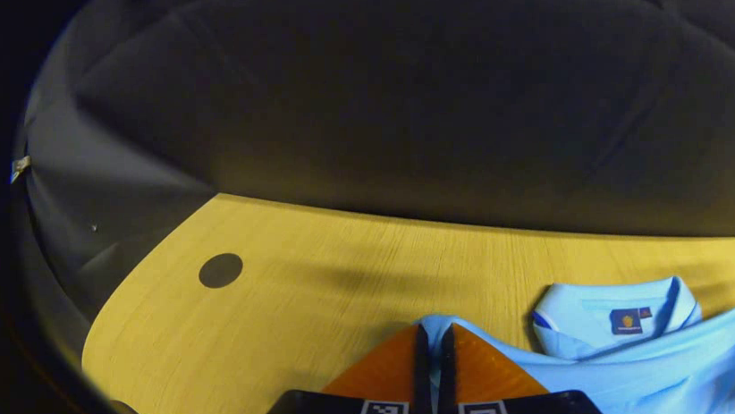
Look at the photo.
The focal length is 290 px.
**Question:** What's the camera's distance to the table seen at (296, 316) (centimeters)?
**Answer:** 21.6 cm.

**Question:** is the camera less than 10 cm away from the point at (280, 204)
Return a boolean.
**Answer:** False

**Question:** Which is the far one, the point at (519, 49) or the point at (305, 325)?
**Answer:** The point at (305, 325).

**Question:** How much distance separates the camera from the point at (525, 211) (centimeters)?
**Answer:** 23.7 cm.

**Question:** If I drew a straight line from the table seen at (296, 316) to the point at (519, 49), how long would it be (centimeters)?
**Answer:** 26.9 cm.

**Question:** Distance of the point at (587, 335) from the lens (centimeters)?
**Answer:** 14.8 cm.

